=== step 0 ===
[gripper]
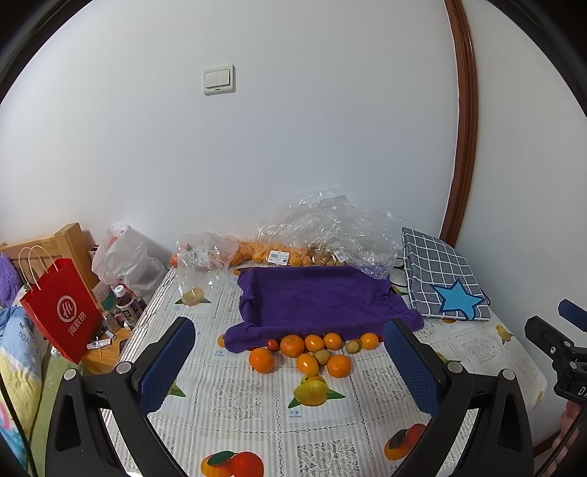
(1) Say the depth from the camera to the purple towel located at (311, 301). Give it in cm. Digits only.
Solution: 49.8
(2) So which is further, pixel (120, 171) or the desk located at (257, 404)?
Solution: pixel (120, 171)
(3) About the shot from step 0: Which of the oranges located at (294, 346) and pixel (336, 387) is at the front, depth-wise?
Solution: pixel (336, 387)
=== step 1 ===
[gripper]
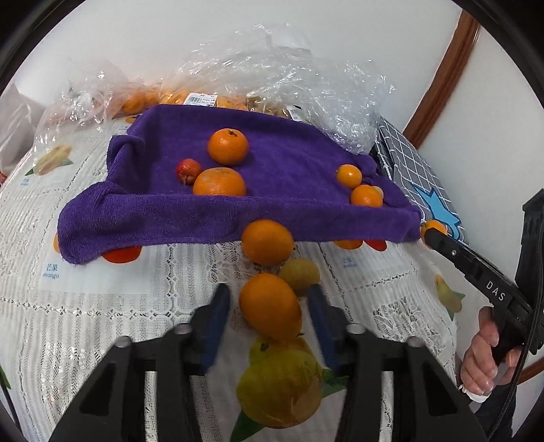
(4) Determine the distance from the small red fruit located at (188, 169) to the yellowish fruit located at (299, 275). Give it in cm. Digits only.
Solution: 12.7
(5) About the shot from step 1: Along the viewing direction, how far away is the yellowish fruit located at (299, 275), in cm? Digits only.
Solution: 12.9
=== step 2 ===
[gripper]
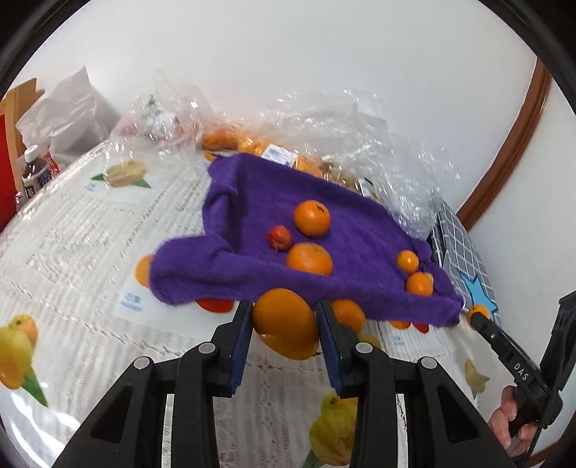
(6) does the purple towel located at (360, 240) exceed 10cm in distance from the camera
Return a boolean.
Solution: true
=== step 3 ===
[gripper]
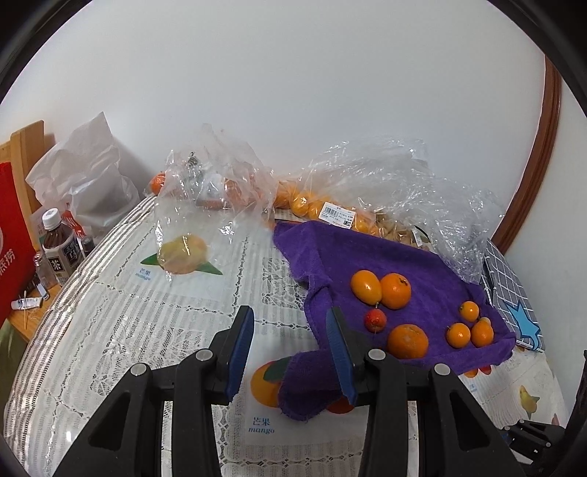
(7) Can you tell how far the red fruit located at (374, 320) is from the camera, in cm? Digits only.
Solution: 20.1
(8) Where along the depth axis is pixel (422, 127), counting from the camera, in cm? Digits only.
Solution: 36.9
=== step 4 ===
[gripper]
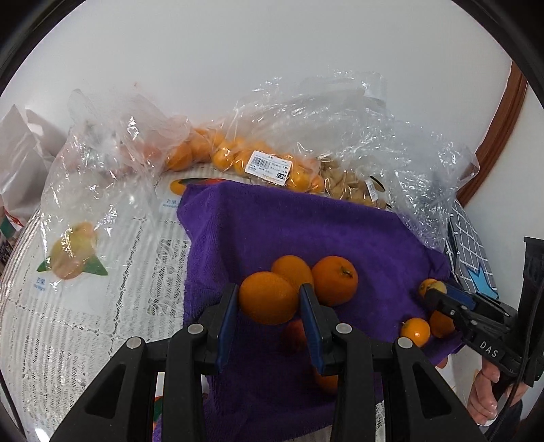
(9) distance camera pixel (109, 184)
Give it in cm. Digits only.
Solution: 16.1
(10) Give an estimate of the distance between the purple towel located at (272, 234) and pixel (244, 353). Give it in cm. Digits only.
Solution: 12.0
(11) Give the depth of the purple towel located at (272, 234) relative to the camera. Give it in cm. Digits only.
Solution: 21.2
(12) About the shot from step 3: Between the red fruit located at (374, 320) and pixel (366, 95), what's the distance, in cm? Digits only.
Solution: 40.1
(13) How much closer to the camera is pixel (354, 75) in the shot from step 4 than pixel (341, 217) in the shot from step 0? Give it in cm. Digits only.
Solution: 43.0
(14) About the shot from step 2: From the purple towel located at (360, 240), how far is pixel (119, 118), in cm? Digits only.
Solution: 60.0
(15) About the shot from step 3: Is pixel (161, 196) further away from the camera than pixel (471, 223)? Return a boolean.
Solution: false
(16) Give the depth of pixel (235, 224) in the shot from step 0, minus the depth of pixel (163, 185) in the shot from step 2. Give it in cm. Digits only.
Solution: 46.5
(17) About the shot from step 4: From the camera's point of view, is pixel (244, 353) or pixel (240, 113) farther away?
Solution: pixel (240, 113)
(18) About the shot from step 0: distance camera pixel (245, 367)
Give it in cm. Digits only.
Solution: 34.2
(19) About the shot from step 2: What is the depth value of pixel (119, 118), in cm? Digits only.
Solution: 35.4
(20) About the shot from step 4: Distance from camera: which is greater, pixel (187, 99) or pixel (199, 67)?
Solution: pixel (187, 99)
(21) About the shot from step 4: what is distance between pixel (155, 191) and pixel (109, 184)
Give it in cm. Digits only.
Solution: 6.0
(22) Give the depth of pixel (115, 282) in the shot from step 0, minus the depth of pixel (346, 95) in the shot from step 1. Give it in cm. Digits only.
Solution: 24.4
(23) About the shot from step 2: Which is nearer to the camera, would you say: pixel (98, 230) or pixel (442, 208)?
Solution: pixel (98, 230)
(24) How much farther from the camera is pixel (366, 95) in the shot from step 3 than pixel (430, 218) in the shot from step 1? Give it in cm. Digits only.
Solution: 6.7
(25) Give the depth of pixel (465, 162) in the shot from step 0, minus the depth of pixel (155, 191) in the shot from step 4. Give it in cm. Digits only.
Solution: 35.2
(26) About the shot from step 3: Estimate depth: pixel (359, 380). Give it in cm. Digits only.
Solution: 7.1
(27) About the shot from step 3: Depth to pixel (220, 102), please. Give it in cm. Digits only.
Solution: 34.1
